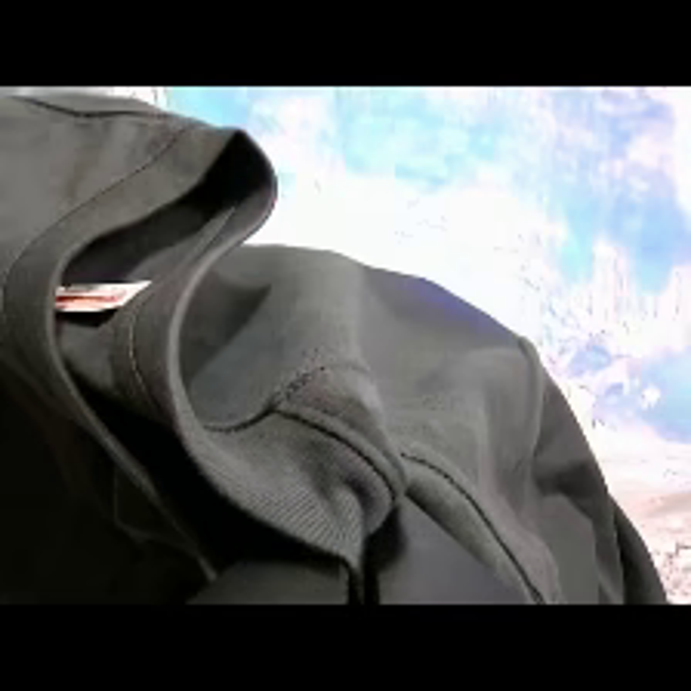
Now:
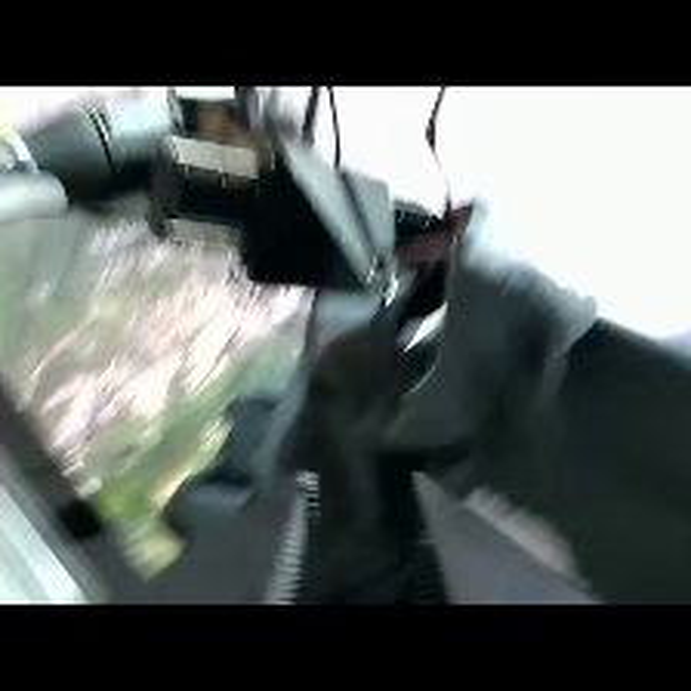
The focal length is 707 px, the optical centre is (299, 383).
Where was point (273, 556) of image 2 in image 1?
on the gripper
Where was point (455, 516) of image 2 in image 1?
on the gripper
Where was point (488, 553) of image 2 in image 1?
on the gripper
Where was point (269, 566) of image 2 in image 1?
on the gripper
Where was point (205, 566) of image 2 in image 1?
on the gripper
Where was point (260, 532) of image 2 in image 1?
on the gripper
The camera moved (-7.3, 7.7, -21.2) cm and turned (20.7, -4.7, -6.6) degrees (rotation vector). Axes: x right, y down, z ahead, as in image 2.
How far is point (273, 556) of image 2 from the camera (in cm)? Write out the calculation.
Match in image 1: it moves with the camera, so can't triangulate
Depth ≈ 12.0 cm
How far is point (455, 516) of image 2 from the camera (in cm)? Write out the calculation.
Match in image 1: it moves with the camera, so can't triangulate
Depth ≈ 13.6 cm
